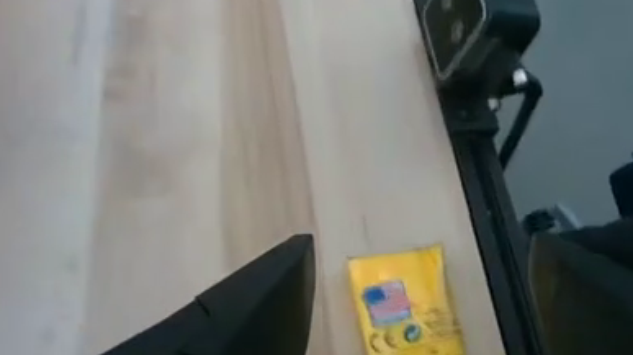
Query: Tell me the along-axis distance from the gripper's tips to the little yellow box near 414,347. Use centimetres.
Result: About 4.0 cm, forward only.
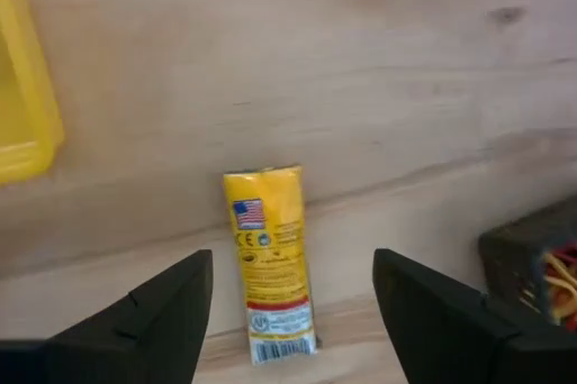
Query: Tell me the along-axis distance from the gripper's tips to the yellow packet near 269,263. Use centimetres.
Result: About 4.8 cm, forward only.
